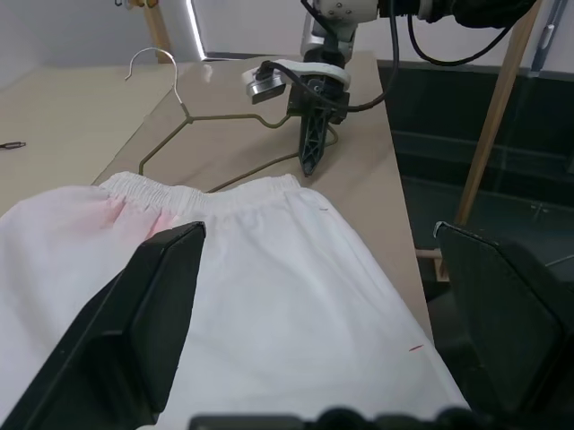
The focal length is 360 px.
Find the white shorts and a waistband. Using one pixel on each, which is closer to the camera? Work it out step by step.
White shorts: at (301, 329), depth ~ 27.9 cm
Waistband: at (132, 187), depth ~ 41.7 cm
Comparison: 27.9 < 41.7
Answer: white shorts
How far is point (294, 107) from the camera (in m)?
0.404
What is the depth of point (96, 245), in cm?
37.1
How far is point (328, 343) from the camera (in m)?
0.267
